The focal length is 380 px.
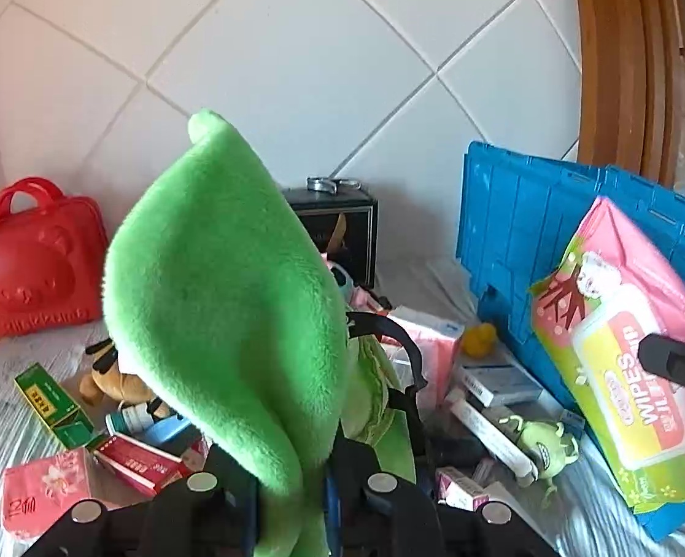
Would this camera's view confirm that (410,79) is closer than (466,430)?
No

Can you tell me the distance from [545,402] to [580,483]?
0.14 m

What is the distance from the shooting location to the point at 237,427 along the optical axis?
73mm

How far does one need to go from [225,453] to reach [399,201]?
2.543ft

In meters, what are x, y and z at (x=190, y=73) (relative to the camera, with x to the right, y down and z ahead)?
(-0.262, -0.387, 0.582)

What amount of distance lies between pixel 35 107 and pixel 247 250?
30.70 inches

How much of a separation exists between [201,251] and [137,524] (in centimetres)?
6.0

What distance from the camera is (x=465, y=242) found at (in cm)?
58.0

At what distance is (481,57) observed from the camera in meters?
0.71

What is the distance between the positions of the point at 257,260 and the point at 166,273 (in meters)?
0.02

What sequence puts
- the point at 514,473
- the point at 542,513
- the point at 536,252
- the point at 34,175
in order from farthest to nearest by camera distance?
the point at 34,175, the point at 536,252, the point at 514,473, the point at 542,513

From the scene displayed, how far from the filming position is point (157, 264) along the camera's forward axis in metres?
0.07

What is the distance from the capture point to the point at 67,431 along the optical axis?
32.7 cm

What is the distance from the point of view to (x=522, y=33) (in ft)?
2.28

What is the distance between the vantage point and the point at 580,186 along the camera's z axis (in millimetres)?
340

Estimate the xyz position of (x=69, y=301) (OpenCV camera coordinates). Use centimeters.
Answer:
(-47.3, 3.0, 53.4)

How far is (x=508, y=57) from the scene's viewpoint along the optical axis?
718 millimetres

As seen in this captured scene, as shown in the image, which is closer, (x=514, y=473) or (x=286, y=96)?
(x=514, y=473)

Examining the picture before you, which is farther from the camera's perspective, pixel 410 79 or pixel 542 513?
pixel 410 79

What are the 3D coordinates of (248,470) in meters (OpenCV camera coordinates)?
(-0.020, 0.043, 0.075)

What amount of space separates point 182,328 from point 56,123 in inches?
29.80

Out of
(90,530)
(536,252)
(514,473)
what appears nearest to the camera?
(90,530)

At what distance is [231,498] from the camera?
6.8 cm
